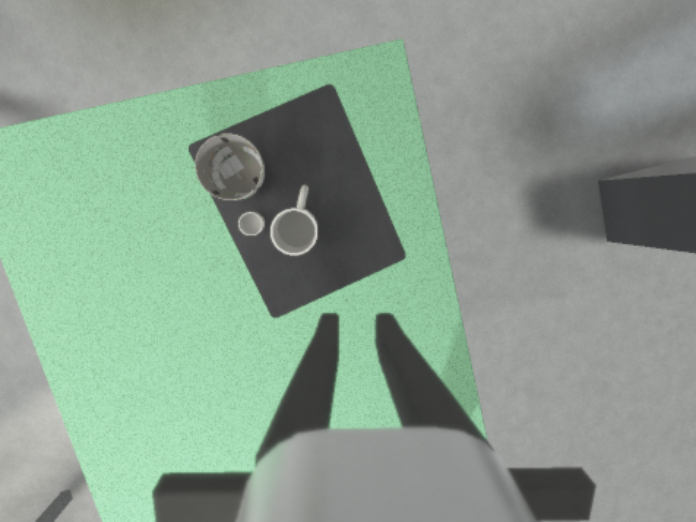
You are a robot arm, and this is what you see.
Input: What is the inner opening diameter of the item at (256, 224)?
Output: 3.4 centimeters.
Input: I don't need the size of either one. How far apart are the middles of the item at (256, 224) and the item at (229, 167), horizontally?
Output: 8.3 centimeters.
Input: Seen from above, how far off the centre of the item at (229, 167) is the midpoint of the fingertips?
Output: 17.6 centimeters.
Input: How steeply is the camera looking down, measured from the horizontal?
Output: 79°.
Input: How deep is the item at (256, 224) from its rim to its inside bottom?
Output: 2.0 centimeters.
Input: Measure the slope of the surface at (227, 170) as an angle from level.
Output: 2°.
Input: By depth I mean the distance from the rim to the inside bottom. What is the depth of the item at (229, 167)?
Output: 7.2 centimeters.
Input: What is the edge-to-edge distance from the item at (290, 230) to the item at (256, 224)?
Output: 1.9 centimeters.
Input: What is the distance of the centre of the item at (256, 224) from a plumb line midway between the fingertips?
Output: 12.5 centimeters.
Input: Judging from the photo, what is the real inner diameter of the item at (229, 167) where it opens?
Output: 8.7 centimeters.
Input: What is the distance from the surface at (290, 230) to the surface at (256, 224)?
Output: 5.4 centimeters.
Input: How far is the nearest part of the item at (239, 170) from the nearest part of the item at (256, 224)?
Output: 2.4 centimeters.
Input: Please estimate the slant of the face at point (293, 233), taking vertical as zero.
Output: 90°.
